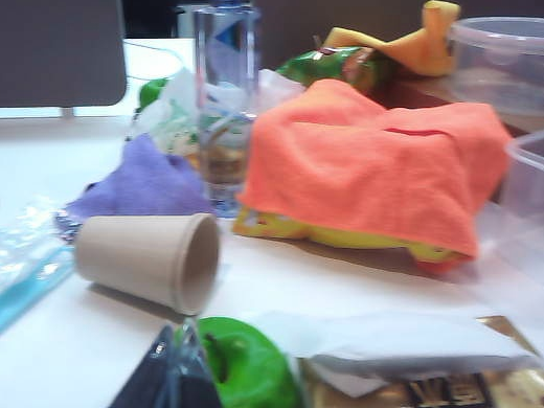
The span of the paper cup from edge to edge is 2in.
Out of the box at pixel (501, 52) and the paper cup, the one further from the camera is the box.
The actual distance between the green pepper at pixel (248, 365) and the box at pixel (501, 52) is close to 17in.
